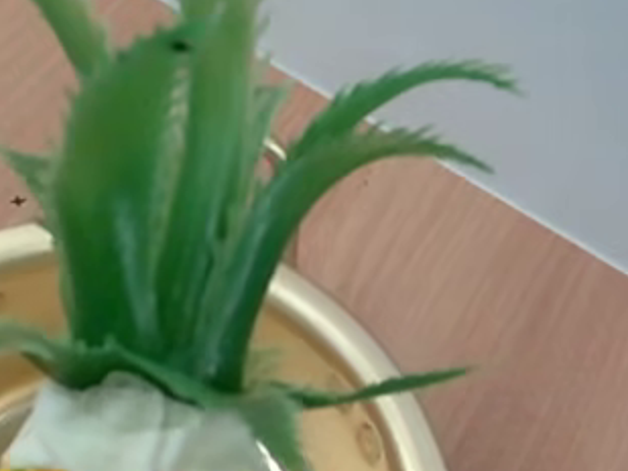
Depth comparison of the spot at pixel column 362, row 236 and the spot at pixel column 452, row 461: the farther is the spot at pixel column 362, row 236.
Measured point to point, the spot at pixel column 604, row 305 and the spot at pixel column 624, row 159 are 2.3 inches apart.
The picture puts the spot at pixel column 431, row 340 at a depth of 11.4 inches.
